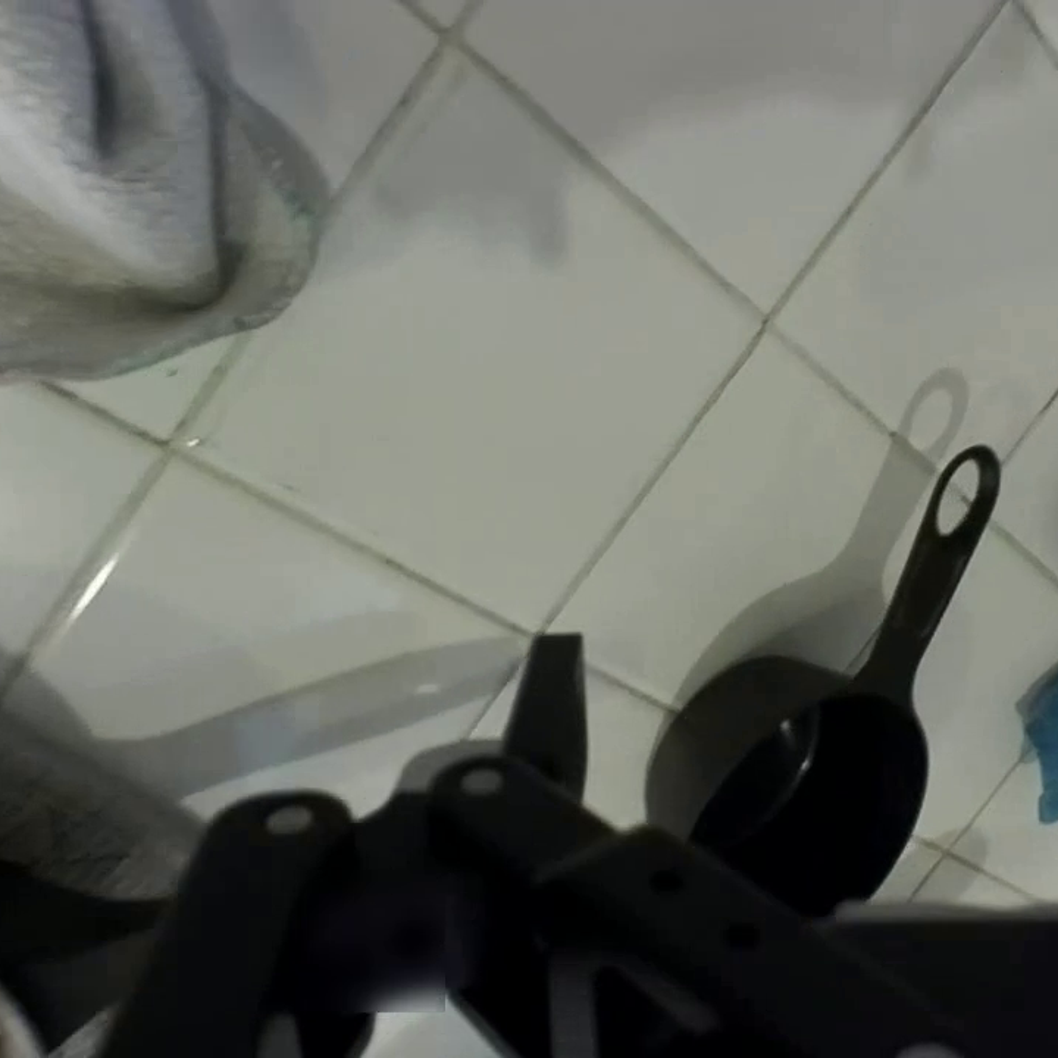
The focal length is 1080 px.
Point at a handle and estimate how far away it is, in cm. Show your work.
Location: (942, 548)
Endpoints: (882, 694), (985, 447)
Size in the image = sqrt((985 - 882)**2 + (694 - 447)**2) = 268 px
Actual size ~ 9.3 cm
Distance from the camera = focal length * actual size / size in the image = 1080 * 9.3 / 268 = 37.5 cm
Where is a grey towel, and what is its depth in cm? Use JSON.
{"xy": [28, 200], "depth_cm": 20.8}
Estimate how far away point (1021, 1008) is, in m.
0.085
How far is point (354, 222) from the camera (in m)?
0.253
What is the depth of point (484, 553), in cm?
30.2
